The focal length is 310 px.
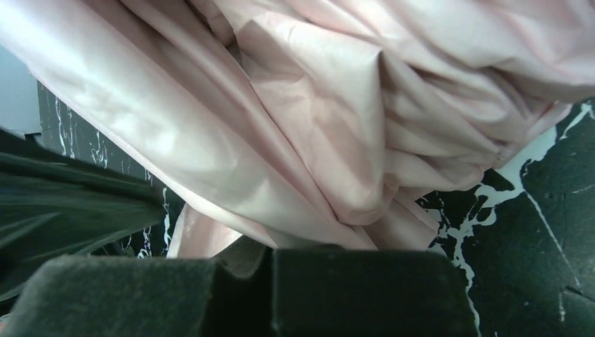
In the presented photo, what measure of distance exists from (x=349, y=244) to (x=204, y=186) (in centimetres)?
4.8

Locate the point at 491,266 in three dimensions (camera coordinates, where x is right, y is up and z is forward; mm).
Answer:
(68, -33, 106)

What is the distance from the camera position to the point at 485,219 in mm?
105

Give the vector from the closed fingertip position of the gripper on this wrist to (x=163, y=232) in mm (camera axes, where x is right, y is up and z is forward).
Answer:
(-109, -36, 115)

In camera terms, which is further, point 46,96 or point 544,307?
point 46,96

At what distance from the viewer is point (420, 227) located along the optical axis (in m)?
0.116

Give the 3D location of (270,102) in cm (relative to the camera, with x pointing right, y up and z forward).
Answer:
(-0.9, 2.3, 9.9)

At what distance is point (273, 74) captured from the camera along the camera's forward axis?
0.101 metres

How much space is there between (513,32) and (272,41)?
2.65 inches

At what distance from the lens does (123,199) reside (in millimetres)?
126

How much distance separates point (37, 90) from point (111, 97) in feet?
1.990

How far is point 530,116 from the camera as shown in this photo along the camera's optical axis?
0.297 feet

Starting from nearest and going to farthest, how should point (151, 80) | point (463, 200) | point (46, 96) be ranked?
point (151, 80) → point (463, 200) → point (46, 96)

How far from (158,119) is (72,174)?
0.065 metres

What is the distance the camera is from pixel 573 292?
93 millimetres

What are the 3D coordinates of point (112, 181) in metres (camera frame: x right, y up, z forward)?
(-0.077, -0.004, 0.125)

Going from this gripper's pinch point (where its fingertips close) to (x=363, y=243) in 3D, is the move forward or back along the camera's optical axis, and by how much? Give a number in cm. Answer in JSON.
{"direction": "back", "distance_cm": 5.0}

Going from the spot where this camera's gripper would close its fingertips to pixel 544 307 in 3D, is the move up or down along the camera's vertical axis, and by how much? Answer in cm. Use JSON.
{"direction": "down", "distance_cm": 2.6}

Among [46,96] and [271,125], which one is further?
[46,96]

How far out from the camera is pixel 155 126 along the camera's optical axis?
0.266 ft

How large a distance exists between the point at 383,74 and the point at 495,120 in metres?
0.037

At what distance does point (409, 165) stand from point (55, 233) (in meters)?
0.139

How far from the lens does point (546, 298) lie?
9.7 cm

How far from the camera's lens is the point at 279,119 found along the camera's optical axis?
9.8 centimetres

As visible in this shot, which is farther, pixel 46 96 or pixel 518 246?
pixel 46 96

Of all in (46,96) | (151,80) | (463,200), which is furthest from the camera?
(46,96)

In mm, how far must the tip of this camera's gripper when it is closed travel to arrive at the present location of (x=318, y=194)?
56
